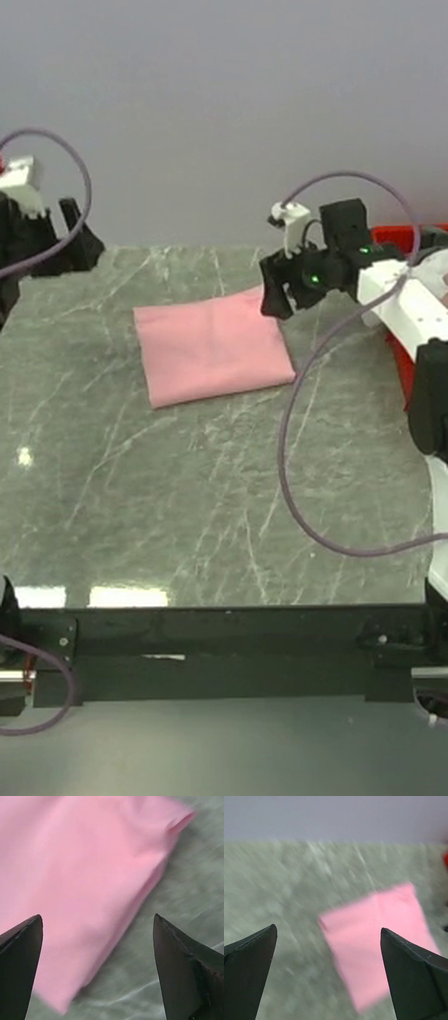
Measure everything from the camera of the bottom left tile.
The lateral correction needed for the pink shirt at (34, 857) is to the left.
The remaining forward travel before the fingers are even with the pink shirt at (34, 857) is 0.096 metres.
